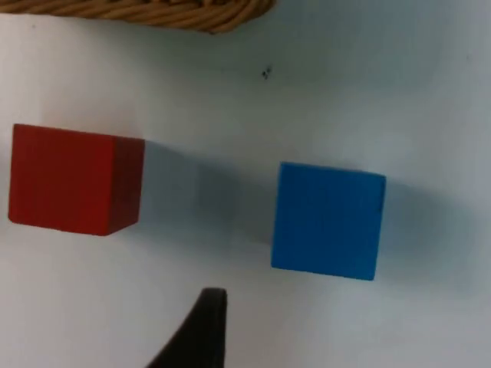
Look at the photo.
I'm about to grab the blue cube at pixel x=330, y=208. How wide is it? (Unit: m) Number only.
0.048
